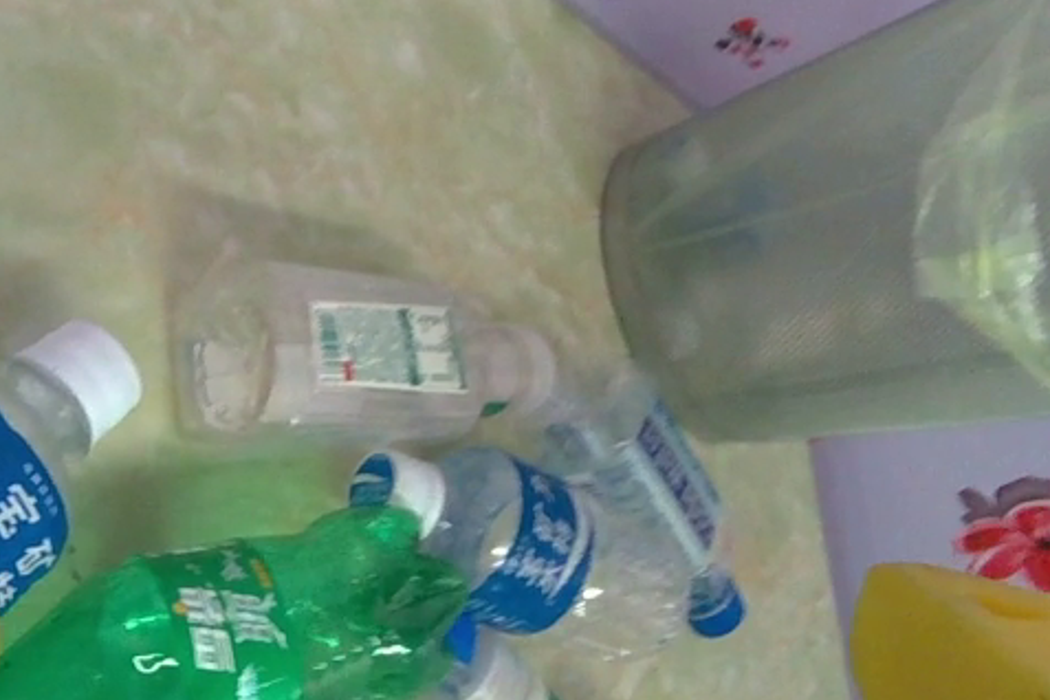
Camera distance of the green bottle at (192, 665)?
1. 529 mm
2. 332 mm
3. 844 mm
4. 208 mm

4.

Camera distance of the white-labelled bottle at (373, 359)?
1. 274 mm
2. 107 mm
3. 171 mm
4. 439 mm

1.

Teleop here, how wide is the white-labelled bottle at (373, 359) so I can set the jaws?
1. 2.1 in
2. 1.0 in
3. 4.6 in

1.

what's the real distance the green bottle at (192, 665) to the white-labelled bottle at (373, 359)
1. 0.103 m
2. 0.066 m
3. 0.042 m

1.

